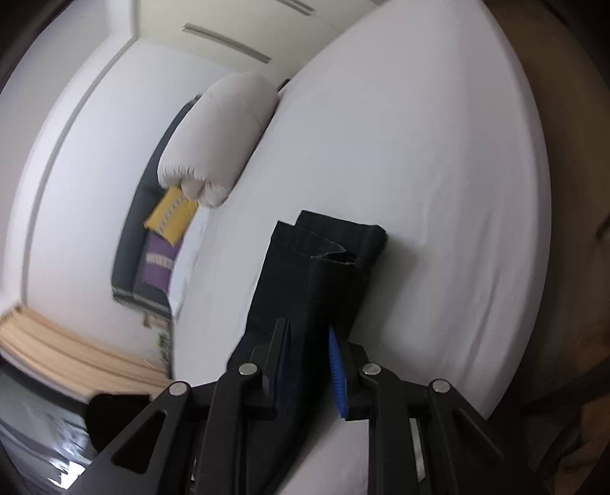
Prompt: Can you tell me whether the rolled white duvet at x=225, y=140 or the yellow pillow at x=171, y=214 is closer to the camera?
Response: The rolled white duvet

Prompt: Could you estimate how far the bed at x=419, y=171 is from the camera?
Response: 19.0cm

Prompt: Camera-to-spot at x=117, y=170 range?
Response: 140.6cm

Prompt: Is it the spot at x=291, y=70 or the spot at x=170, y=91 that's farther from the camera?
Response: The spot at x=291, y=70

Prompt: Checking: how far is the spot at x=215, y=192 from my camera right now?
Response: 106.4cm

Prompt: From where this photo was taken, how far away is the spot at x=491, y=256?
Response: 11.9cm

